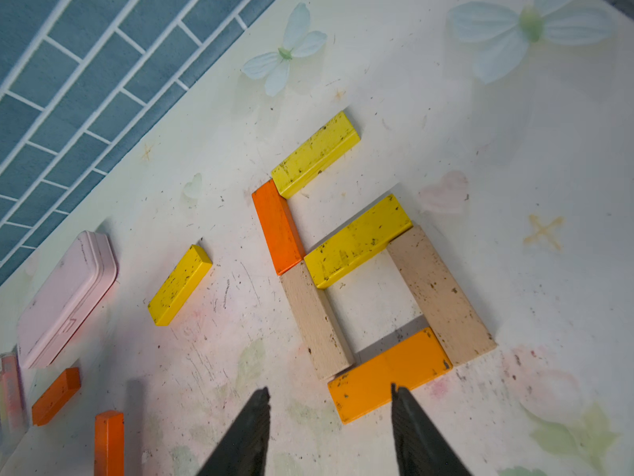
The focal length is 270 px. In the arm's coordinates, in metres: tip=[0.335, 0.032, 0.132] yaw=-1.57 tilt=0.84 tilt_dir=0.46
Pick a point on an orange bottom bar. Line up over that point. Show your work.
Orange bottom bar: pixel (388, 375)
Spot straight below the gripper: (393, 364)
Offset right in the picture ≈ -0.003 m
Offset up in the picture ≈ -0.006 m
Picture right, in the arm's axes = (cos(yaw), sin(yaw)) = (cos(-1.57), sin(-1.57)) = (0.001, -1.000)
Picture up, in the arm's axes = (-sin(yaw), cos(yaw)) = (1.000, 0.001)
Move = offset right × picture right + offset up × picture up = -0.003 × (0.001, -1.000) + (-0.006) × (1.000, 0.001) = (-0.006, 0.003) m
New position = tip + move = (0.335, 0.032) + (-0.006, 0.003) = (0.329, 0.035) m
Distance to move = √((-0.006)² + 0.003²) = 0.007 m
Lined up already (within 0.02 m)? 0.007 < 0.02, so yes
